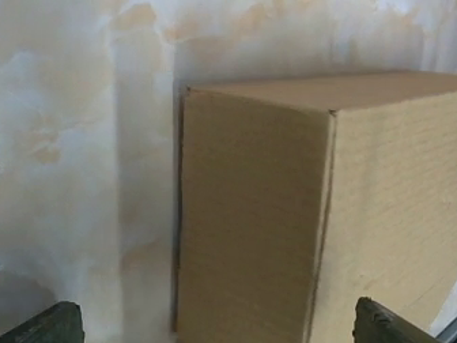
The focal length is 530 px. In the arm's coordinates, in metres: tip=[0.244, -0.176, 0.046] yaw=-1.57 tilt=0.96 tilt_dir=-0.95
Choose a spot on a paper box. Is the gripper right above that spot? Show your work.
Paper box: at (331, 189)
Going straight down, the gripper lands at: (133, 280)
Gap right in the picture: about 0.024 m
Gap up in the picture: about 0.035 m
Picture right, in the arm's axes = (cos(yaw), sin(yaw)) = (cos(-1.57), sin(-1.57)) = (0.001, -1.000)
Picture up, in the arm's axes = (-sin(yaw), cos(yaw)) = (1.000, 0.001)
Move = gap right * picture right + gap up * picture up = 0.024 * (0.001, -1.000) + 0.035 * (1.000, 0.001) = (0.035, -0.024) m
Target = tip + move = (0.244, -0.176) + (0.035, -0.024) = (0.279, -0.200) m
Distance to move = sqrt(0.035^2 + (-0.024)^2) = 0.042 m
Lined up (within 0.02 m)? 0.042 >= 0.02, so no
